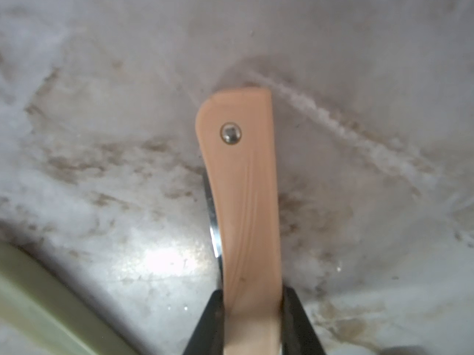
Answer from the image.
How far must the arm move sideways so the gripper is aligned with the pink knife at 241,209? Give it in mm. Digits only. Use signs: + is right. -4
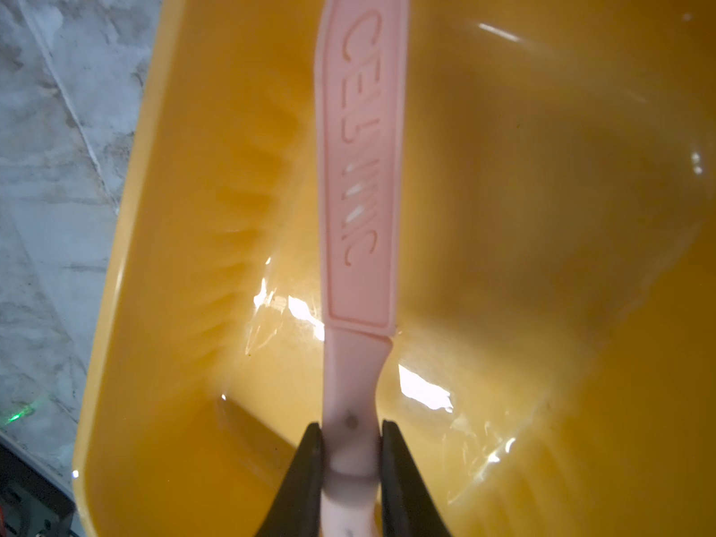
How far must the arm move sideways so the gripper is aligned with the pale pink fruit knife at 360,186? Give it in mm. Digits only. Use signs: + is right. 1
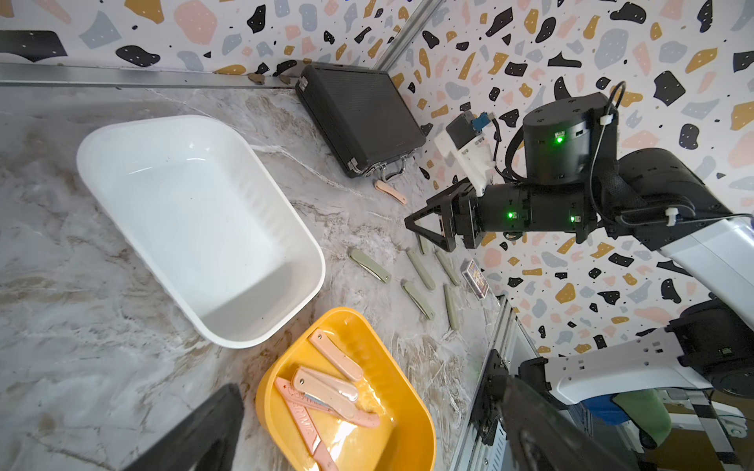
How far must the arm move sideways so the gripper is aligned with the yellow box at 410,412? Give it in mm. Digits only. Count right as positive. 55
